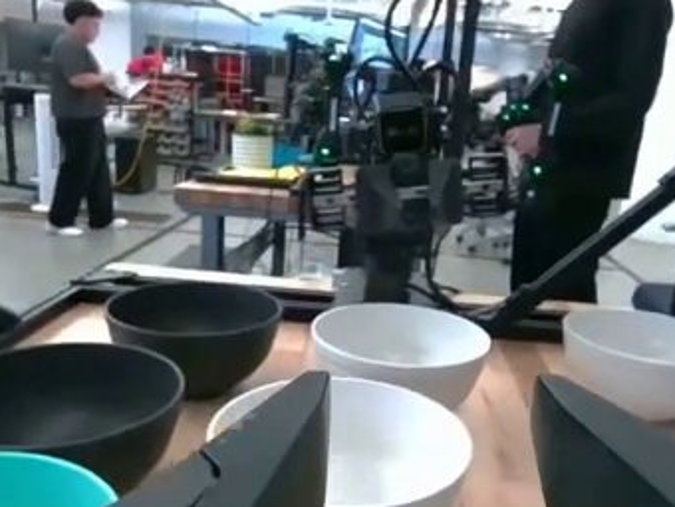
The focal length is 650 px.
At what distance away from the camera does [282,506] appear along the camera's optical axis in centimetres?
7.6

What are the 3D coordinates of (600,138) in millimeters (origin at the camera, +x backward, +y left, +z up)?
(-1454, -606, 264)

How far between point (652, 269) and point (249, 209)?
219.8 centimetres

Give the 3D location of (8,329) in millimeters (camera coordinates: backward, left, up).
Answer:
(-649, 321, -75)

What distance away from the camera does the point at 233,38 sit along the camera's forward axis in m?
5.215

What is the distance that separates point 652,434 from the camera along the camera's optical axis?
0.249 feet

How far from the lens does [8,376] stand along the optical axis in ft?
1.477

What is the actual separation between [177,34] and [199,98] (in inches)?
23.27

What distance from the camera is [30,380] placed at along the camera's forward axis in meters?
0.460

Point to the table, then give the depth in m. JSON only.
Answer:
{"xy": [495, 452], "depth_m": 0.501}

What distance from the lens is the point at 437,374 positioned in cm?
47.4

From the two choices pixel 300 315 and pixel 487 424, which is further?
pixel 300 315

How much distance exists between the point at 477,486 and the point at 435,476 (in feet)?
0.277

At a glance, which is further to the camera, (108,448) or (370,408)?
(370,408)

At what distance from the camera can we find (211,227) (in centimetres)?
191.9

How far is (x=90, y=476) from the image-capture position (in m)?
0.314

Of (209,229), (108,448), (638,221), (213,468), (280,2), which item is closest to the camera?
(213,468)

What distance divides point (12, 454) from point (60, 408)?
0.139 metres
